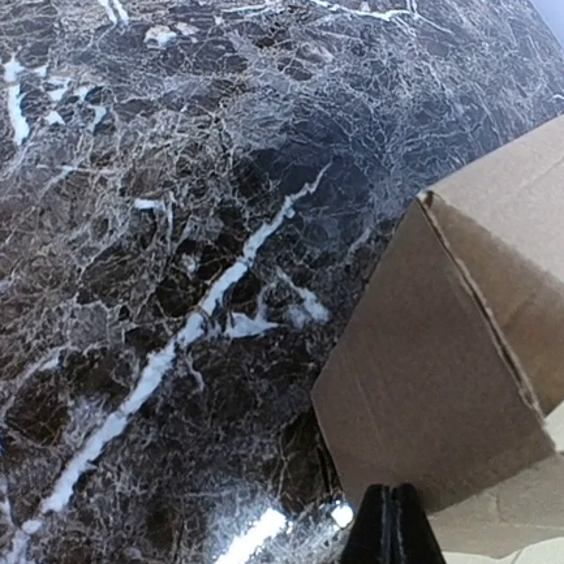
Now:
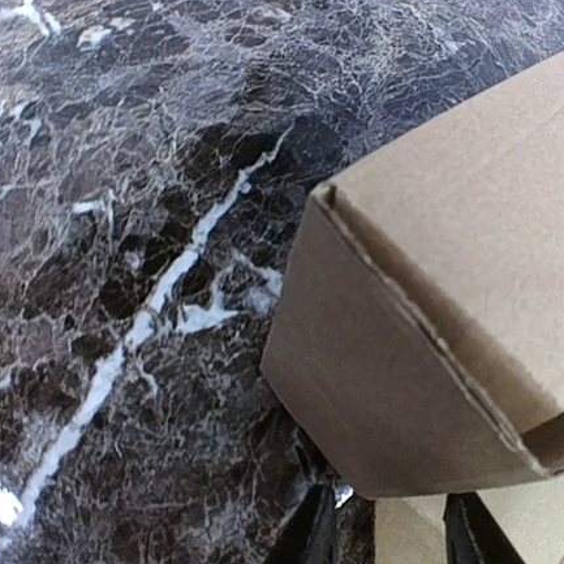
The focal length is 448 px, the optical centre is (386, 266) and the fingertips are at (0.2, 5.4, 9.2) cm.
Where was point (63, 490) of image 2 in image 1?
[103, 475]
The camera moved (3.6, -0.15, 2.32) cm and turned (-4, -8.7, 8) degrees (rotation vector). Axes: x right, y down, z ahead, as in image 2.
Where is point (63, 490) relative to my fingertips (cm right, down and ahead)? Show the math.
Same point in image 1: (103, 475)
Lens distortion: too large to triangulate
Depth ≈ 9.4 cm
Right of the camera ≈ -9.3 cm
Down from the camera ≈ 6.4 cm
Offset = (right, down, depth) - fingertips = (-9.3, 6.4, 9.4) - (0.2, 5.4, 9.2) = (-9.5, 1.0, 0.2) cm
Between the fingers? no
